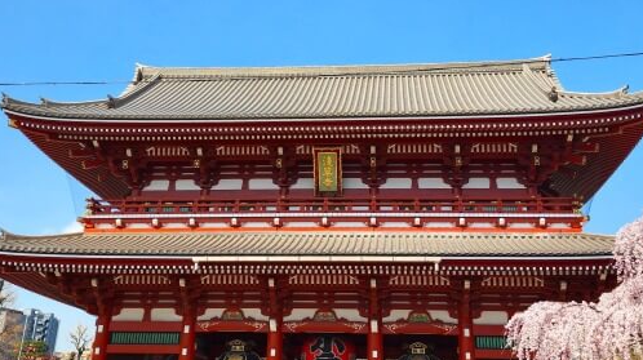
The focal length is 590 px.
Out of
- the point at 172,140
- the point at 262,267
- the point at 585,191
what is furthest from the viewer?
the point at 585,191

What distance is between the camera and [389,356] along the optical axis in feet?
55.5

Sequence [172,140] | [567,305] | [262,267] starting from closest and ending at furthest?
1. [567,305]
2. [262,267]
3. [172,140]

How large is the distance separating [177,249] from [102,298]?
2.83 metres

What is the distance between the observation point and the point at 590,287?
45.5 feet

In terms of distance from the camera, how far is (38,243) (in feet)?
49.3

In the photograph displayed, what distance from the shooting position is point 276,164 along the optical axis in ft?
56.2

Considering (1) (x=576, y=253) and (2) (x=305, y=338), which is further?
(2) (x=305, y=338)

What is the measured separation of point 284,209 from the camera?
1660 centimetres

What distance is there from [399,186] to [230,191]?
194 inches

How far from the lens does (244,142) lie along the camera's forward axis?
16655 mm

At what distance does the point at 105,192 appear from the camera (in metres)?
21.4

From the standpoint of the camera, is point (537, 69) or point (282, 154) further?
point (537, 69)

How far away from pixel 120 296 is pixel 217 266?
11.2 feet

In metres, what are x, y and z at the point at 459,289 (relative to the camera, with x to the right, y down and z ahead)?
(3.34, 2.66, 14.51)

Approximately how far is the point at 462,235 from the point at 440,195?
1.59m

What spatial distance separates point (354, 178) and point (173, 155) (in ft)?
17.4

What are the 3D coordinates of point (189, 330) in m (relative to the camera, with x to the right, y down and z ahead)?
(-3.34, 3.80, 15.12)

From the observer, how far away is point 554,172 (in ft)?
55.7

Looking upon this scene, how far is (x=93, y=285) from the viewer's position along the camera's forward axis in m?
15.1

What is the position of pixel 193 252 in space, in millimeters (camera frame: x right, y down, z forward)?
(-3007, 1685, 13959)

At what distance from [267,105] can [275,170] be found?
4.31 m

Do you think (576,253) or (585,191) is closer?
(576,253)
